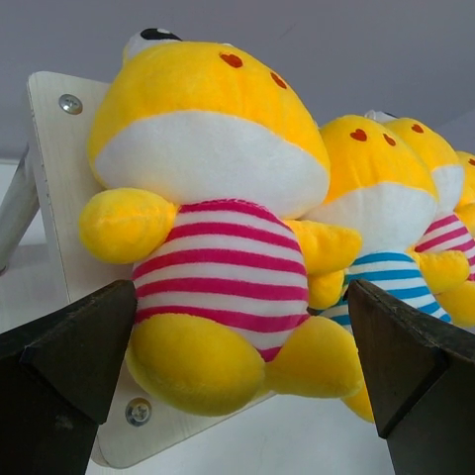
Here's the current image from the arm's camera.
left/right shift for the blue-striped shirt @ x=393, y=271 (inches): right: 3
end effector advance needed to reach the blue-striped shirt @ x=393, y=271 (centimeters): 5
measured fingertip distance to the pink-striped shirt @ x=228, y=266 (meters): 0.01
